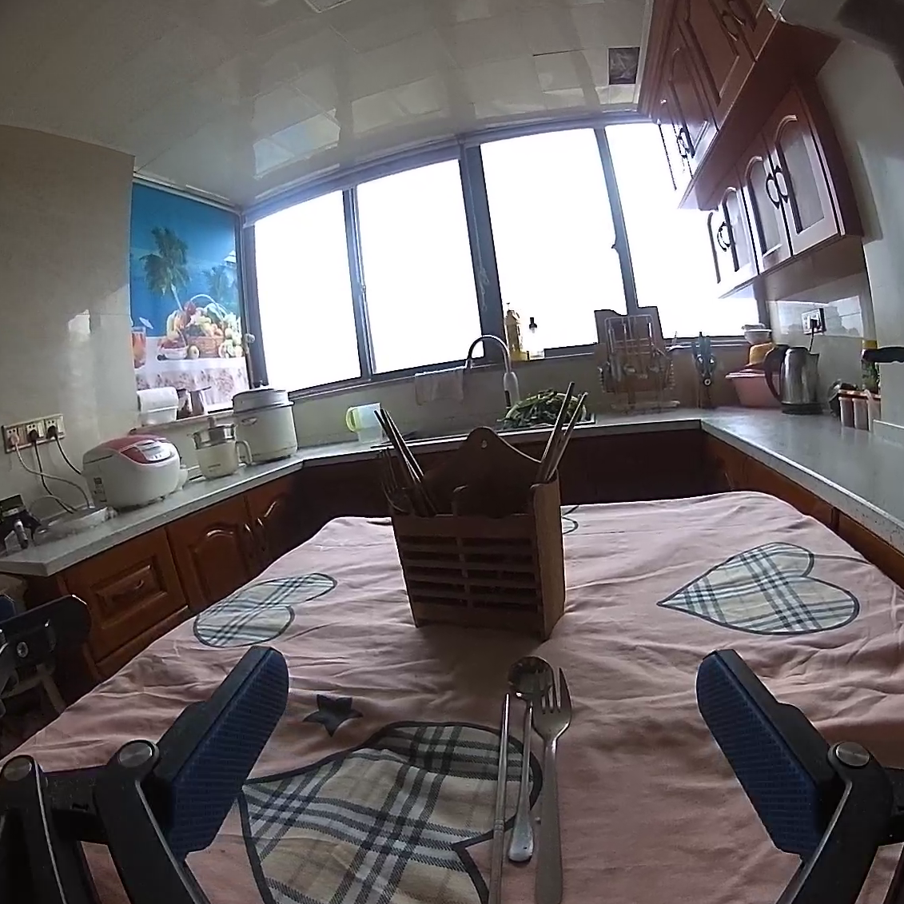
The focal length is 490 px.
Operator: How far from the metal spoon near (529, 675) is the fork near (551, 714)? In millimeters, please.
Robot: Approximately 41 mm.
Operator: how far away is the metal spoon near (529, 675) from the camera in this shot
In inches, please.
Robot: That's 13.9 in.
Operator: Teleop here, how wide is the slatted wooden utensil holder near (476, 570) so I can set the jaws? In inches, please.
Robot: It's about 6.1 in across.
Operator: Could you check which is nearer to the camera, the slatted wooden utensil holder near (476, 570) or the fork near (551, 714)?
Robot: I'd say the fork.
